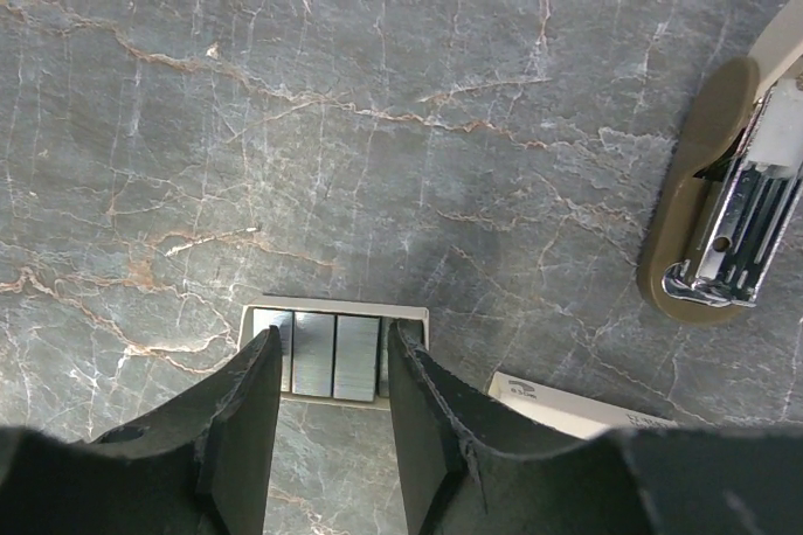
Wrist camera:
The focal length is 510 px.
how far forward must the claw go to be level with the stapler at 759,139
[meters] The stapler at 759,139: 0.017 m.
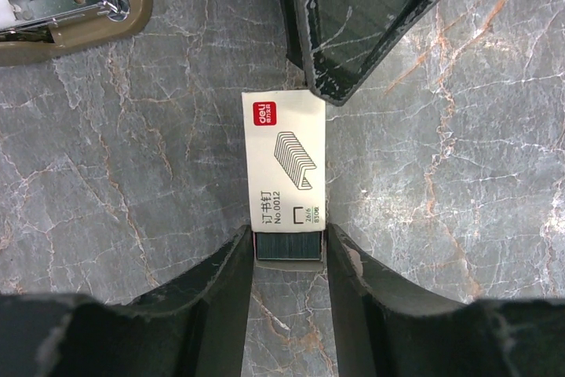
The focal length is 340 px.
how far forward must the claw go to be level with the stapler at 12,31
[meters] The stapler at 12,31: 0.036 m.
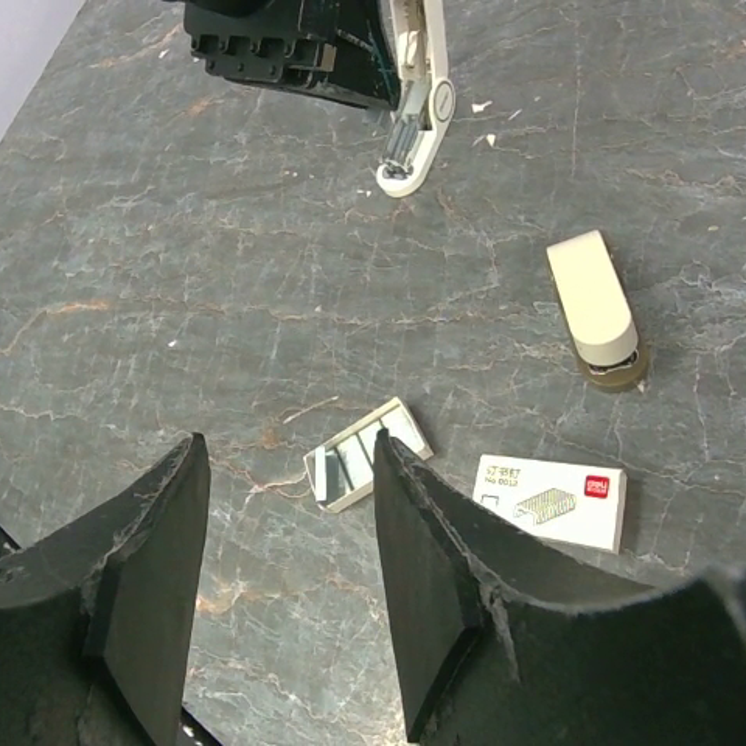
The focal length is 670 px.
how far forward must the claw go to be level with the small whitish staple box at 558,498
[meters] The small whitish staple box at 558,498: 0.044 m.
